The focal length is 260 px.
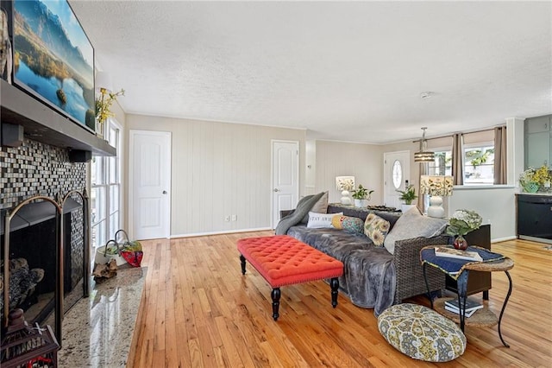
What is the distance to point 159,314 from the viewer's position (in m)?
2.30

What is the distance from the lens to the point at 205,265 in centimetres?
357

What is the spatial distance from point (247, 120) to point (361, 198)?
2.76 meters

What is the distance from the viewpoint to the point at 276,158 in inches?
235

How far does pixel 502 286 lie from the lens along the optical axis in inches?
114

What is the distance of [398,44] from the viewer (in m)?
2.33

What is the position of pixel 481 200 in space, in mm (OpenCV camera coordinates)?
(3759, 307, 4812)

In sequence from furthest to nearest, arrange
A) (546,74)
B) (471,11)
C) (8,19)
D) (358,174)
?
(358,174)
(546,74)
(471,11)
(8,19)

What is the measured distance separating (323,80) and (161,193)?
3.61 meters

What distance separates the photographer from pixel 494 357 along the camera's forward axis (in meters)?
1.75

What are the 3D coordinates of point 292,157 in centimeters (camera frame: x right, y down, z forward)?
(39, -61, 614)

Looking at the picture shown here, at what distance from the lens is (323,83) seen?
3311 mm

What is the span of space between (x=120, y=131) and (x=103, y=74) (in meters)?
2.40

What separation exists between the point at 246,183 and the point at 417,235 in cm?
383

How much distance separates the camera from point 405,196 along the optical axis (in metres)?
3.97

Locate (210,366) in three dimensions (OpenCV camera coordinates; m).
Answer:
(-0.41, 1.15, 1.66)

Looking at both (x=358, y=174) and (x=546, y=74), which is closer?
(x=546, y=74)

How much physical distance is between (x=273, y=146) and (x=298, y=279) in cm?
403

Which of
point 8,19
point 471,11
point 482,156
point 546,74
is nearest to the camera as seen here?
point 8,19

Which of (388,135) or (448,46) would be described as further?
(388,135)

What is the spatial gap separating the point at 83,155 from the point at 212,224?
11.6ft

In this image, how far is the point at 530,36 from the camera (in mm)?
2199

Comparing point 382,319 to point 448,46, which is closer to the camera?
point 382,319
